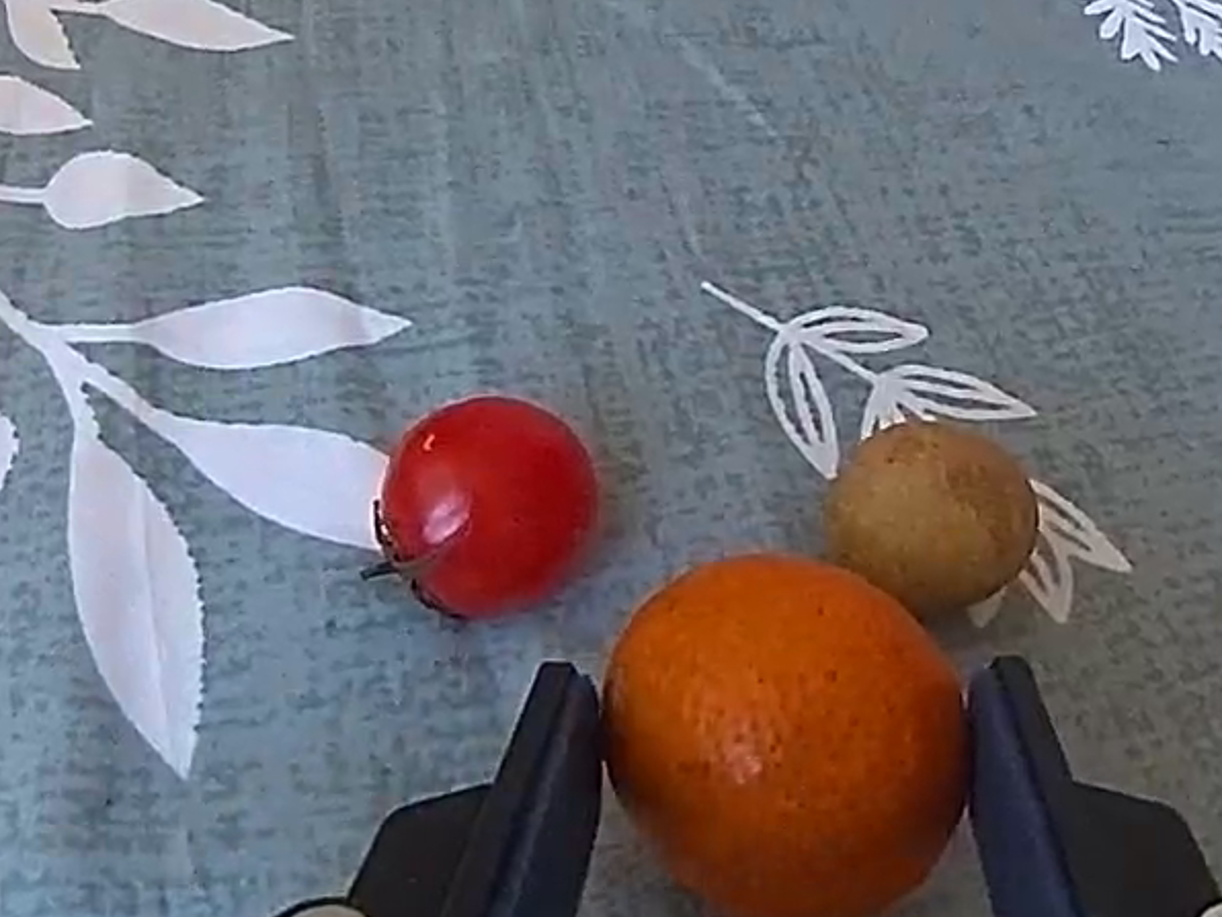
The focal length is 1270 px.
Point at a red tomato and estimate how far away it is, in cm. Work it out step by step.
Position in the image: (486, 503)
Edges: (376, 508), (601, 508)
Apparent size = 601 - 376 = 225 px
True size ≈ 2.8 cm
Depth = focal length · true size / apparent size = 1270 · 2.8 / 225 = 15.8 cm
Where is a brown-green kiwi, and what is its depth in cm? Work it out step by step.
Position in the image: (931, 513)
Edges: (848, 455), (1023, 573)
Apparent size = √((1023 - 848)² + (573 - 455)²) = 211 px
True size ≈ 2.8 cm
Depth = focal length · true size / apparent size = 1270 · 2.8 / 211 = 16.9 cm
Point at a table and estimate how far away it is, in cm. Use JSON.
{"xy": [384, 7], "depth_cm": 24.0}
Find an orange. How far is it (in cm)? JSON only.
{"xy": [788, 739], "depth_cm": 10.9}
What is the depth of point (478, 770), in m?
0.14
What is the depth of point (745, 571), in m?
0.12
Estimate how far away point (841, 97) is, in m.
0.25
